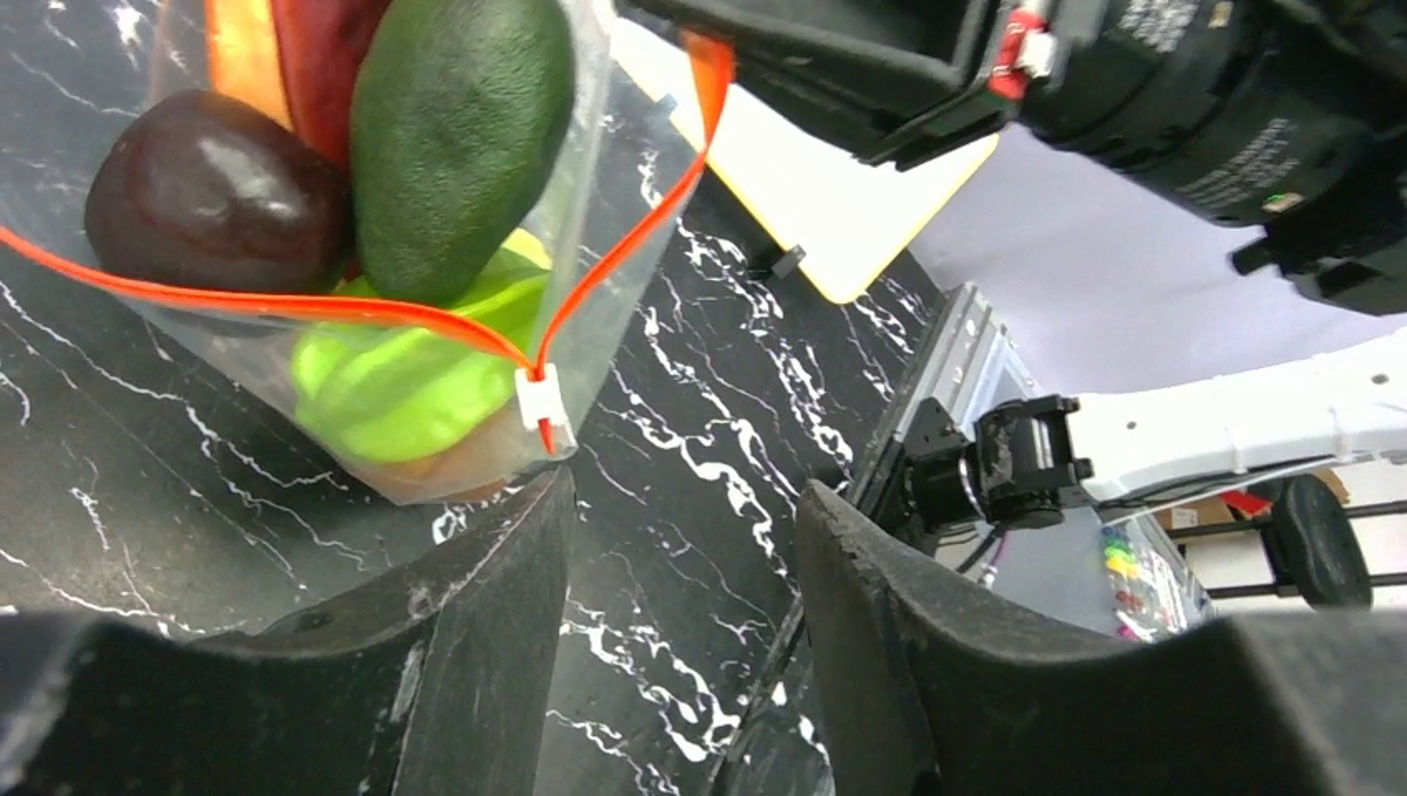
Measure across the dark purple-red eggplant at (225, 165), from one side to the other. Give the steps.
Actual size: about 4.9 cm
Edges: (213, 290), (232, 98)
Apparent size = sqrt((232 - 213)^2 + (290 - 98)^2) = 193 px
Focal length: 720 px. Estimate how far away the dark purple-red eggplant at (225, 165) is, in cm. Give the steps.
Depth = focal length * actual size / apparent size = 720 * 4.9 / 193 = 18.3 cm
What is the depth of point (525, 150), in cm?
18.1
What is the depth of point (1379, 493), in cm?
178.1
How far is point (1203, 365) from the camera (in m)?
0.708
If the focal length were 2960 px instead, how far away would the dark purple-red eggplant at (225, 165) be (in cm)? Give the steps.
Depth = focal length * actual size / apparent size = 2960 * 4.9 / 193 = 75.2 cm
